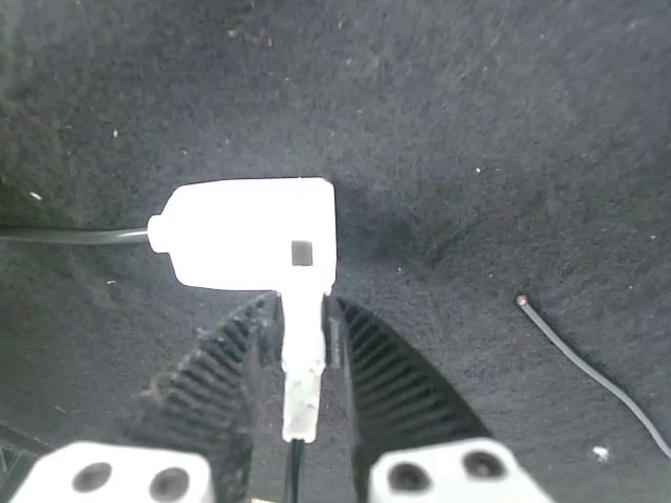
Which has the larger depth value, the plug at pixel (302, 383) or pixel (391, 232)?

pixel (391, 232)

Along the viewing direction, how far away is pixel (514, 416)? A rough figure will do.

194 mm

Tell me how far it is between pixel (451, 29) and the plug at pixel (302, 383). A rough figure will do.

93 mm

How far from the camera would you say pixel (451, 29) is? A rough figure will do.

111 mm

